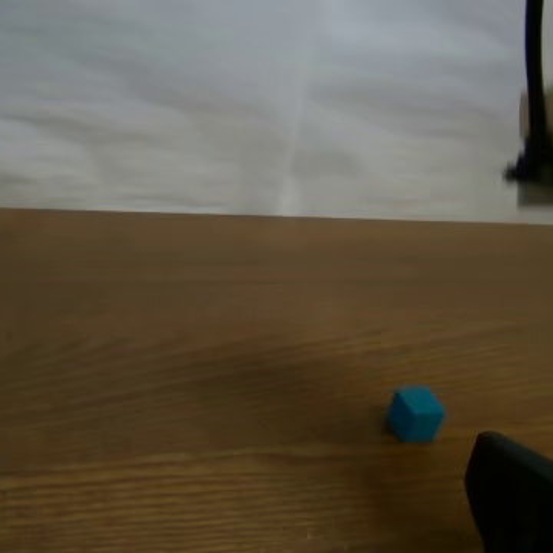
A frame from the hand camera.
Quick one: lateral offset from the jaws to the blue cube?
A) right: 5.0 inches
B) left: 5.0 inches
A) right: 5.0 inches
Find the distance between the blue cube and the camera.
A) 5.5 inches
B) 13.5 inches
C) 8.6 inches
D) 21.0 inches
B) 13.5 inches
